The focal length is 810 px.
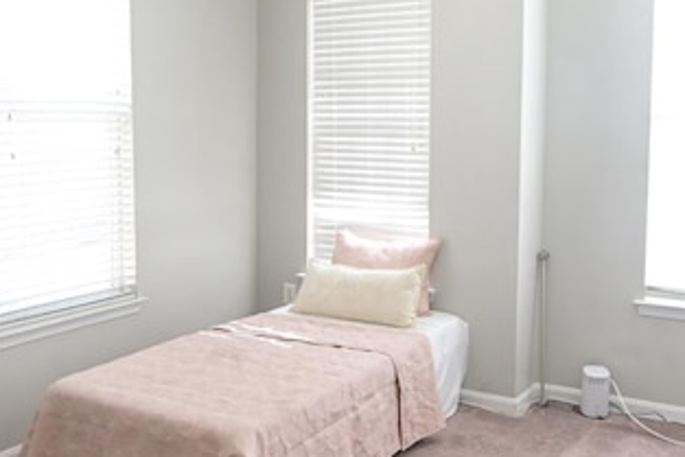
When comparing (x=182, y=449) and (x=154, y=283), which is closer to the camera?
(x=182, y=449)

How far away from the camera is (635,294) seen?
3.88 metres

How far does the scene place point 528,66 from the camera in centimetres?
379

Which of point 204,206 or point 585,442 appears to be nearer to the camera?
point 585,442

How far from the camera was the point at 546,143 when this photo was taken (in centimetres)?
402

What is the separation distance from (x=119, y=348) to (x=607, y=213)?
2.42 meters

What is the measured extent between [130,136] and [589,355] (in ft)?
8.14

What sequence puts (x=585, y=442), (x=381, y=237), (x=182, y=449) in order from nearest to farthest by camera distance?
(x=182, y=449), (x=585, y=442), (x=381, y=237)

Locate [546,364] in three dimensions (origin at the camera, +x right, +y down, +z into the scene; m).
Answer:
(1.05, 0.69, 4.14)

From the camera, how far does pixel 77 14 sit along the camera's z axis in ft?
11.6

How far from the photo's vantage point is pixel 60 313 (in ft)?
11.7

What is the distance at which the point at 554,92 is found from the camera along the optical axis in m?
3.97

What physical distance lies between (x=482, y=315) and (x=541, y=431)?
2.01ft

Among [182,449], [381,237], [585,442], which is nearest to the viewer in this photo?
[182,449]

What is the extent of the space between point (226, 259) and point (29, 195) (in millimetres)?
1296

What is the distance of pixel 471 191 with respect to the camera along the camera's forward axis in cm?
396

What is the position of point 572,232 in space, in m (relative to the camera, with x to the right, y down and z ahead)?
(1.15, 0.02, 4.00)

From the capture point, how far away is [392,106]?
4.20 metres

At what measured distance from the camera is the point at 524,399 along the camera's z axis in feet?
13.2

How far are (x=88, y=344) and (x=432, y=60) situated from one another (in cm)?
212

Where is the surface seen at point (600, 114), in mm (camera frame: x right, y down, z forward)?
(1253, -552, 3861)

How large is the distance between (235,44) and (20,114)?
1410 mm

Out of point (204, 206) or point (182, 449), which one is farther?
point (204, 206)
